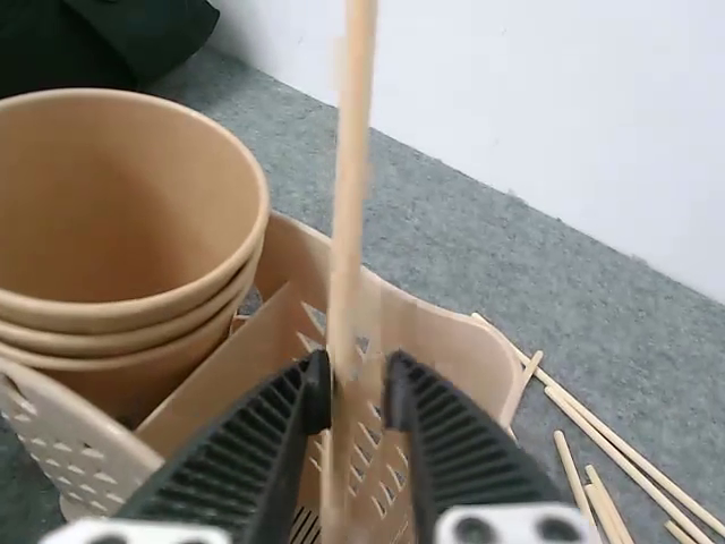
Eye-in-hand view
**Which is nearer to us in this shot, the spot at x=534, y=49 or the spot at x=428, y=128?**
the spot at x=534, y=49

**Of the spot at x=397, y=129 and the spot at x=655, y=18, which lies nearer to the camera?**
the spot at x=655, y=18

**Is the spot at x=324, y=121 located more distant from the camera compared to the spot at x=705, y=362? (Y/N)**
Y

